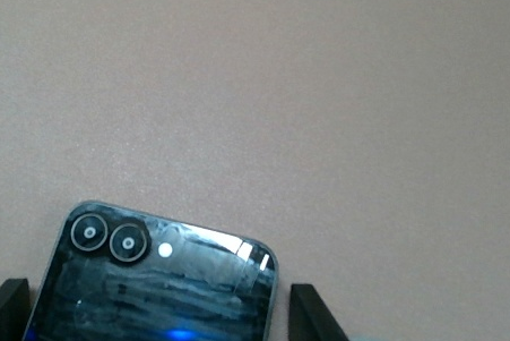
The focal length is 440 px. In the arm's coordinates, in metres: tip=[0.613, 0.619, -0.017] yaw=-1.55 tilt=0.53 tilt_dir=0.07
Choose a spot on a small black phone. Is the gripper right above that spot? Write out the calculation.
Small black phone: at (150, 310)
Where the gripper would land: (164, 291)
Offset right in the image ≈ -0.001 m
Offset up in the image ≈ -0.007 m
Image right, in the arm's axes = (cos(yaw), sin(yaw)) = (cos(-1.55), sin(-1.55)) = (0.021, -1.000)
Image up, in the arm's axes = (-sin(yaw), cos(yaw)) = (1.000, 0.021)
Move = offset right × image right + offset up × image up = -0.001 × (0.021, -1.000) + (-0.007) × (1.000, 0.021) = (-0.007, 0.001) m
New position = tip + move = (0.613, 0.619) + (-0.007, 0.001) = (0.606, 0.620) m
Distance to move = √((-0.007)² + 0.001²) = 0.007 m
Lined up (within 0.02 m)? 0.007 < 0.02, so yes
